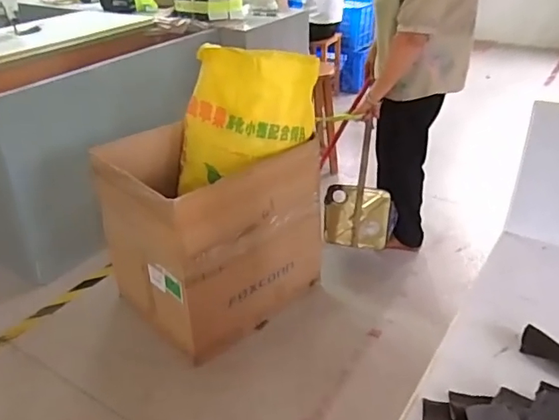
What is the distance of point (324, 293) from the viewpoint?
6.709 ft

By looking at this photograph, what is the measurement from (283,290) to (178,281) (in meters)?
0.483

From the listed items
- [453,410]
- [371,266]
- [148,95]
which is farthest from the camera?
[148,95]

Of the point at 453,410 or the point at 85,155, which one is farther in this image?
the point at 85,155

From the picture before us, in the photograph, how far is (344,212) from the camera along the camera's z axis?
204.9 centimetres

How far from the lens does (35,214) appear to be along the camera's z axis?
2.024 metres

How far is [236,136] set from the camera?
66.77 inches

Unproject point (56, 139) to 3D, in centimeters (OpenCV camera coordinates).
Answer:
(-85.9, -26.9, 200.0)

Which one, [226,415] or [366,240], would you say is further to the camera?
[366,240]

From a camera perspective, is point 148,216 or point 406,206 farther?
point 406,206

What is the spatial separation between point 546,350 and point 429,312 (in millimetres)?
1190

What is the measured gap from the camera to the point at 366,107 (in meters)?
1.846

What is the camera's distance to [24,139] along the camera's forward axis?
6.164 feet

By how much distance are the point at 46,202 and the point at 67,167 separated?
0.524 ft

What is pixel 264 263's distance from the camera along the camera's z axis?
177.8 cm

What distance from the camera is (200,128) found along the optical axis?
1.781m

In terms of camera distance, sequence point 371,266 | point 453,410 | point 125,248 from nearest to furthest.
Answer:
point 453,410 < point 125,248 < point 371,266

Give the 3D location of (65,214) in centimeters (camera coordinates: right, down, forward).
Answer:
(-86.9, 1.8, 211.2)

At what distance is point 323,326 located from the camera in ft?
6.238

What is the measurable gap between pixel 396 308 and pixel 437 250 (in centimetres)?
56.4

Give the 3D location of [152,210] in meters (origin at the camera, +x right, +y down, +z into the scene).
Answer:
(-0.370, 0.003, 1.512)

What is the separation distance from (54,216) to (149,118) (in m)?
0.604

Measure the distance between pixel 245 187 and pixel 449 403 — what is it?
102.6 centimetres
